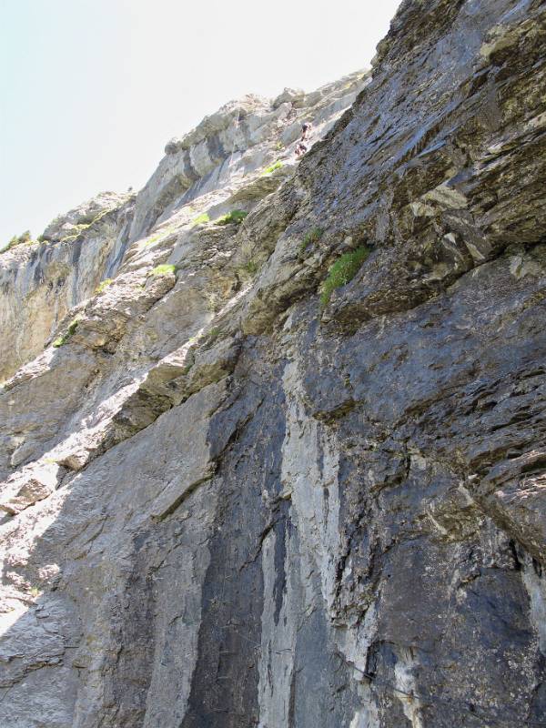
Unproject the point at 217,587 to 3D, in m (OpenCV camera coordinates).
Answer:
(-0.89, 3.60, 9.62)

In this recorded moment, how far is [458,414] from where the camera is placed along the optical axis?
22.8ft

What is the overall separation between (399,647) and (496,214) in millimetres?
5336

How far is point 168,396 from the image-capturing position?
13.1m

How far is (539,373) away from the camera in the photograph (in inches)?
252

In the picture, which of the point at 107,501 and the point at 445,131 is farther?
the point at 107,501

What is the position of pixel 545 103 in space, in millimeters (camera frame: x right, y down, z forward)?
(3319, -3175, 7273)

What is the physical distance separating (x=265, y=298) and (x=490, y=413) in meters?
5.63

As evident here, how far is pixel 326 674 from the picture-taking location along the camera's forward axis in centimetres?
731

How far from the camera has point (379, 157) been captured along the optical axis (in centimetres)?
1027

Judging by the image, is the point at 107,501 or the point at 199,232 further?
the point at 199,232

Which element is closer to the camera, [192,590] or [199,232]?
[192,590]

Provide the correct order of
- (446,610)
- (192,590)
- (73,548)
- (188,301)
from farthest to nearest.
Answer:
(188,301) > (73,548) > (192,590) > (446,610)

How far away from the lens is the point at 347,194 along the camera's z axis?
35.3 ft

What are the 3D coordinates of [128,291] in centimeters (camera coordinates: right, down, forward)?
(-438, -220, 1814)

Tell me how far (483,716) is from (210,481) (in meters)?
6.27

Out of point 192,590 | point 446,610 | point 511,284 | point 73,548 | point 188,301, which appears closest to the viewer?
point 446,610

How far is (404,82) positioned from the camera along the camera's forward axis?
34.6ft

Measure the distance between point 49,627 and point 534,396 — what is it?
29.8 feet

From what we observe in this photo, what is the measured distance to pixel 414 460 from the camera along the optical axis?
24.0 feet

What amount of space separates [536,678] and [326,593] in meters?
2.92

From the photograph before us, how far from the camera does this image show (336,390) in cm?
885

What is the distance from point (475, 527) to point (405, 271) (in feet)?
12.4
